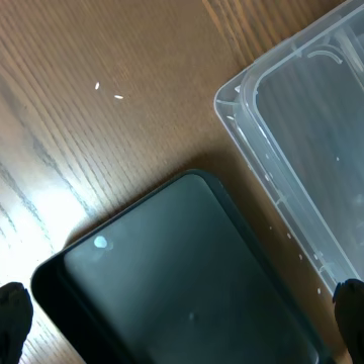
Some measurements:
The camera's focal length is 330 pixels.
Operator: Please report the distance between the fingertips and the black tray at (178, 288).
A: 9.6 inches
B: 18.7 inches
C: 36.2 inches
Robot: A
